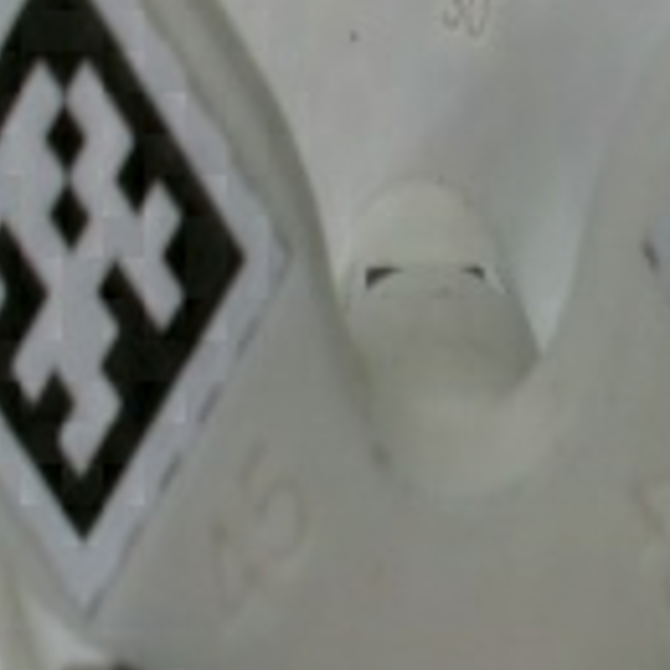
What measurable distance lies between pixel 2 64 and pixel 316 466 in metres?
0.029

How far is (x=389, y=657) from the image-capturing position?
73 mm

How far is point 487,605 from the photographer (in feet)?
0.233

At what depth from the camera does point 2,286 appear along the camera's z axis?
0.063 m

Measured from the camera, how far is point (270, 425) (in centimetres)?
6.7

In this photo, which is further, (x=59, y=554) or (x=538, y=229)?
(x=538, y=229)

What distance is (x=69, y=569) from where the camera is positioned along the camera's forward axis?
69 millimetres

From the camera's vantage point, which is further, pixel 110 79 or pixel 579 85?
pixel 579 85

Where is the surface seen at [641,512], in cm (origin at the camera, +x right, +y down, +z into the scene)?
(2.6, 0.8, 6.7)

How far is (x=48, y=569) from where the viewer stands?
6.9cm

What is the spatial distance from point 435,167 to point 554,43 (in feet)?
0.091

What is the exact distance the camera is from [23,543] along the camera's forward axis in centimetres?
6.8

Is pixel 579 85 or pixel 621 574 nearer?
pixel 621 574

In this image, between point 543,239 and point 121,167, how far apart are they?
0.394 ft

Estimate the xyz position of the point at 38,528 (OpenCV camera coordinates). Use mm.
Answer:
(-23, 9, 68)

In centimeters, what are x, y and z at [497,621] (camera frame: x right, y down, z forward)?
(1.4, 1.4, 7.1)

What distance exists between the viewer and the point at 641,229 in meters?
0.060

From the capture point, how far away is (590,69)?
0.528ft
